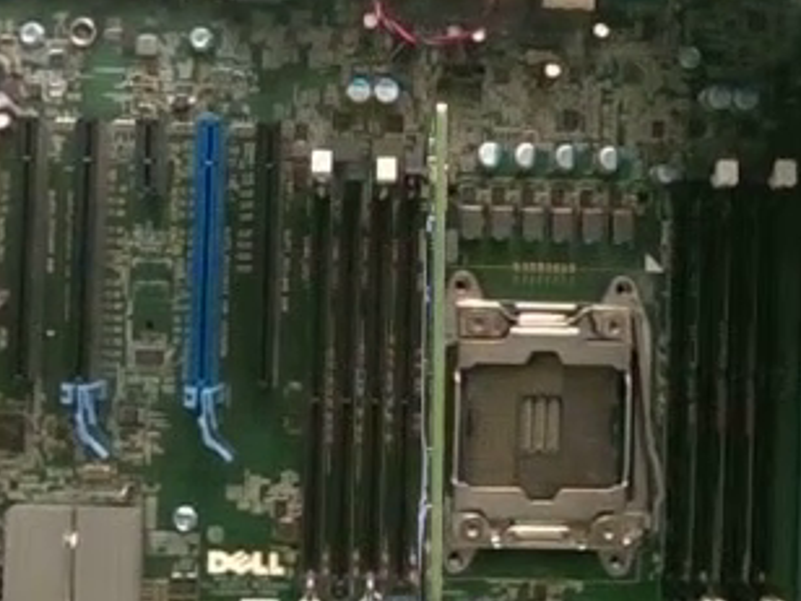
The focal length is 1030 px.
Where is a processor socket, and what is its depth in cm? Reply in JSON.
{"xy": [550, 433], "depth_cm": 35.1}
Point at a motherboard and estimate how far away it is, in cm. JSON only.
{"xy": [365, 316], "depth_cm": 35.1}
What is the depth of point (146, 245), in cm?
35.2
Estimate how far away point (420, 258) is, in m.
0.35
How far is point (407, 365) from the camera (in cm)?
35.0
